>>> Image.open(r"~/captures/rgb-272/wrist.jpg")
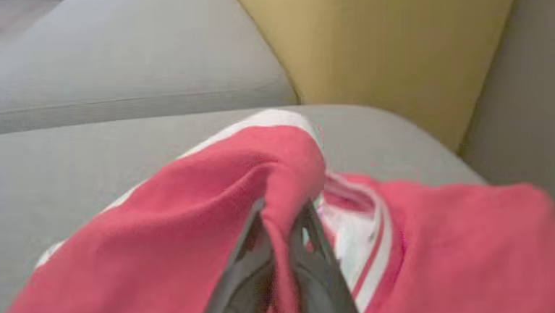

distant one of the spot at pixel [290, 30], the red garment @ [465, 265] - The spot at pixel [290, 30].
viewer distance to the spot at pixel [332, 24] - 0.534 m.
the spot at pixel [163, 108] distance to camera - 0.552 m.
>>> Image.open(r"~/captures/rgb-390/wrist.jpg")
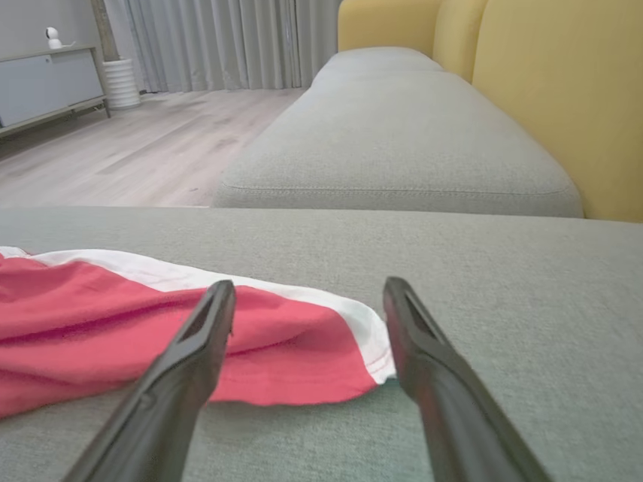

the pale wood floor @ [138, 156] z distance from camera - 1.892 m.
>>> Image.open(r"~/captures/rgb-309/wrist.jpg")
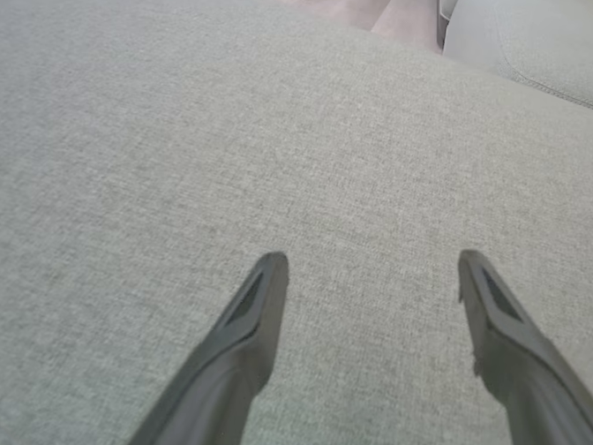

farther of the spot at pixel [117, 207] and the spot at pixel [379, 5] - The spot at pixel [379, 5].
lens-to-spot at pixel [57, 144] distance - 0.195 m.
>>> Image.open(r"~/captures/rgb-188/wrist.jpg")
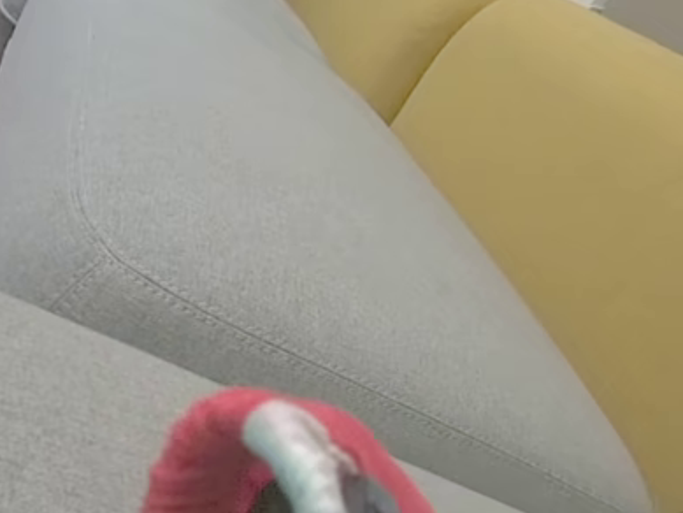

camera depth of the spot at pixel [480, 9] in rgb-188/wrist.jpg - 1.634 m.
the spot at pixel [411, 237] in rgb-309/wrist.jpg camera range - 0.183 m.
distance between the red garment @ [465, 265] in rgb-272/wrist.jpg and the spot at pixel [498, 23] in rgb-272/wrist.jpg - 0.499 m.
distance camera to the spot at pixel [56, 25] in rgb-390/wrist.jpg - 2.530 m.
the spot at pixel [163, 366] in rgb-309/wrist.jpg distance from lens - 0.137 m.
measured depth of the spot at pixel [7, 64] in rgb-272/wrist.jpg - 0.612 m.
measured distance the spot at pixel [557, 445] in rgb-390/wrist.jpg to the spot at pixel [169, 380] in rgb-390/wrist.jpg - 0.170 m.
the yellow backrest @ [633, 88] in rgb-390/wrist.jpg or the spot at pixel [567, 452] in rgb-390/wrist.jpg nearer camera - The spot at pixel [567, 452] in rgb-390/wrist.jpg.
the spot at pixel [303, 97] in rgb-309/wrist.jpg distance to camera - 0.254 m.
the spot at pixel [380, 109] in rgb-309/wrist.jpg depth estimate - 0.259 m.
